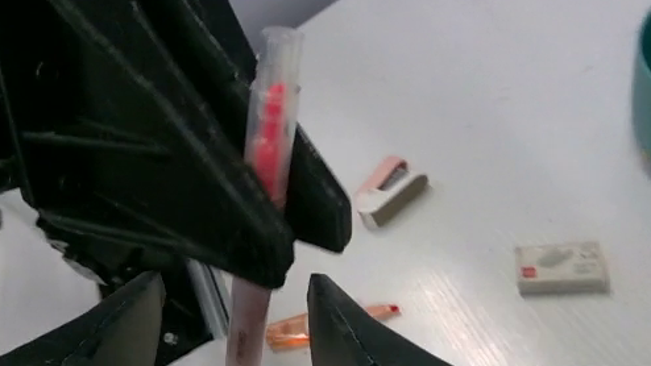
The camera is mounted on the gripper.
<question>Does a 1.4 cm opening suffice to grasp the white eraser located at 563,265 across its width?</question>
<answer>No.</answer>
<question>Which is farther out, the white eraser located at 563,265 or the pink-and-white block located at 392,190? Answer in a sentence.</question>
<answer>The pink-and-white block, it's more distant.</answer>
